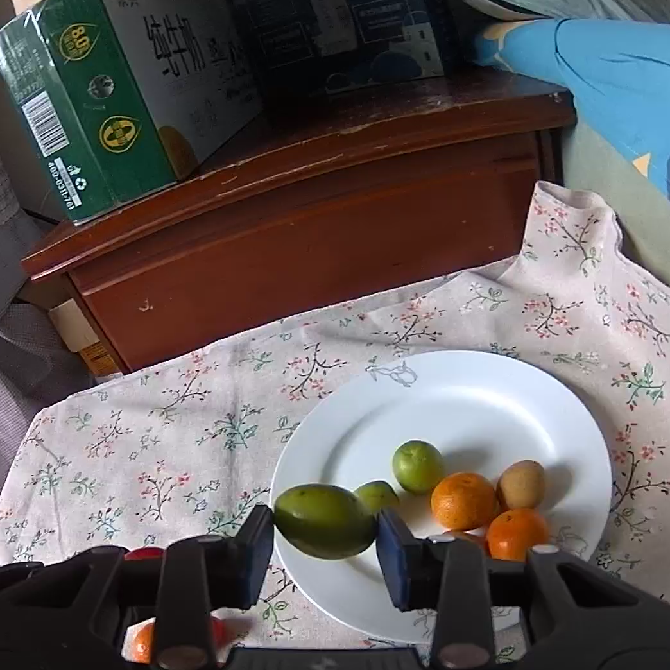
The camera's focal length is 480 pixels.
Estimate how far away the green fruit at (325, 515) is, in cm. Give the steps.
Actual size ≈ 2.2 cm
Endpoints: (325, 484), (325, 558)
Apparent size = 558 − 484 = 74 px
Depth = focal length × actual size ÷ apparent size = 480 × 2.2 ÷ 74 = 14.3 cm
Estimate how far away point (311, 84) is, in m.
0.49
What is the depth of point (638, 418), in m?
0.26
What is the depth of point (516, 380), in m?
0.30
